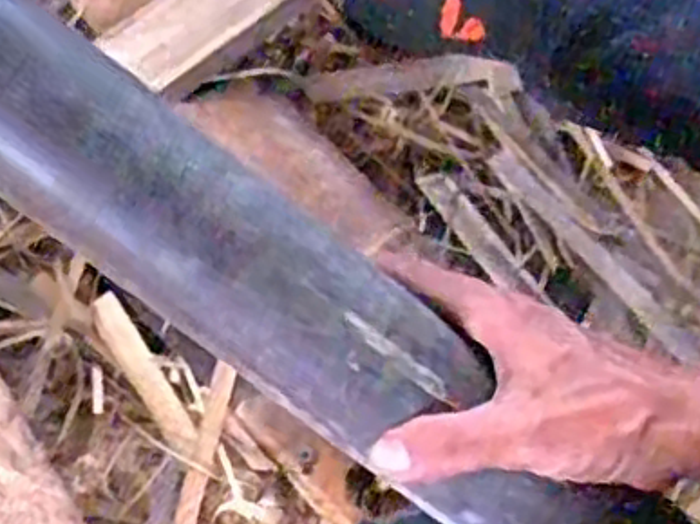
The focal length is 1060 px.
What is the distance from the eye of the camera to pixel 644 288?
71.1 centimetres

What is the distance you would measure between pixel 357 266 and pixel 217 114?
30.0 centimetres

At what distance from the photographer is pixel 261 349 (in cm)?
39.9

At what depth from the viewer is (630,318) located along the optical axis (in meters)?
0.703

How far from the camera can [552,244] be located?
72.2 centimetres

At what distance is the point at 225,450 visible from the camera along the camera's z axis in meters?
0.626

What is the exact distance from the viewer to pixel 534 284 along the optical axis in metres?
0.709

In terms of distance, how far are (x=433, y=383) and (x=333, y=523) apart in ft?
0.783

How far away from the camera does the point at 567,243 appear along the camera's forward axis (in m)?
0.721

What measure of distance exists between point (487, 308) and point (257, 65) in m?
0.338

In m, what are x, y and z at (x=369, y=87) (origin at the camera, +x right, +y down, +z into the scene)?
(0.013, -0.119, 0.731)

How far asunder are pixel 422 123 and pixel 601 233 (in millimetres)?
140

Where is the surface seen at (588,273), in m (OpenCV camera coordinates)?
(0.154, 0.008, 0.711)

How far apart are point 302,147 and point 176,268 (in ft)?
1.030

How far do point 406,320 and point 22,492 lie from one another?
28.8 cm

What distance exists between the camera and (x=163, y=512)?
23.71 inches

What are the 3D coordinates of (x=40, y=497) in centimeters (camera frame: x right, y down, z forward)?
(-17.4, 13.3, 58.3)

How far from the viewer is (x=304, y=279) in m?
0.393
